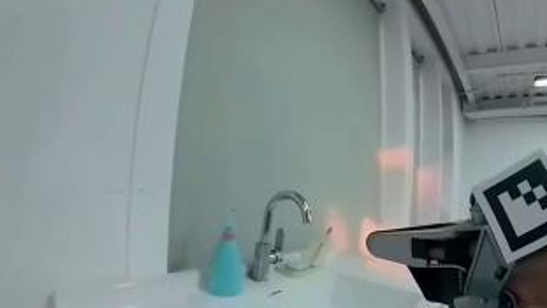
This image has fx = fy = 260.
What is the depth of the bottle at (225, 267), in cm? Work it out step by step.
True size ≈ 17.0 cm
Opposite edges: (225, 226), (225, 296)
Apparent size = 296 − 226 = 70 px
Depth = focal length × true size / apparent size = 260 × 17.0 / 70 = 63.1 cm
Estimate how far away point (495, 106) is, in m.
3.900
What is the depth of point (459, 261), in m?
0.190
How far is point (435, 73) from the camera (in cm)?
259.2
